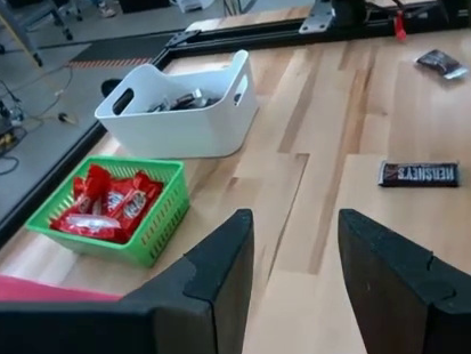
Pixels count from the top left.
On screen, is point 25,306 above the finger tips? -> No.
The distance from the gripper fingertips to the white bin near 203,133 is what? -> Approx. 352 mm.
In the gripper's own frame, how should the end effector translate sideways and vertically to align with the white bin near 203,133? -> Left: 84 mm and down: 67 mm.
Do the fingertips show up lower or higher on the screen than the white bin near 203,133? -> Lower.
